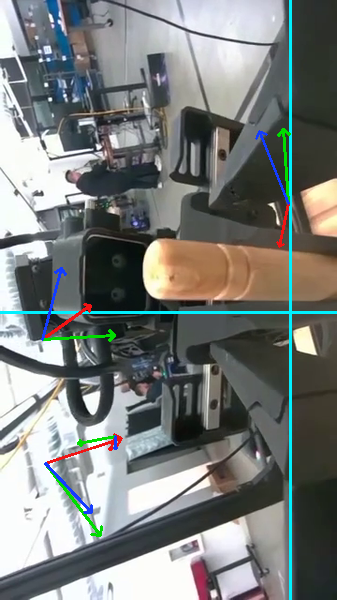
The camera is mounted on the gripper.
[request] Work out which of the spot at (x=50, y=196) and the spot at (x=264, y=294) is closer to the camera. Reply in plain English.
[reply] The spot at (x=264, y=294), I think.
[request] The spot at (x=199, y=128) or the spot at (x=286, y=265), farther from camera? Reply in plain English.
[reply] The spot at (x=199, y=128) sits farther back.
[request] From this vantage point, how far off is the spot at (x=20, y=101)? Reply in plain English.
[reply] 18 ft or so.
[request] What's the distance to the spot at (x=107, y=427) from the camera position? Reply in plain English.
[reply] Its depth is about 18 ft.
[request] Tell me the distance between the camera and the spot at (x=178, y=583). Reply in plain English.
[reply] It's 16 ft away.
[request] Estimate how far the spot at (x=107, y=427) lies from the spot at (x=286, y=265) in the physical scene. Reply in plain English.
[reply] Just about 20 ft.
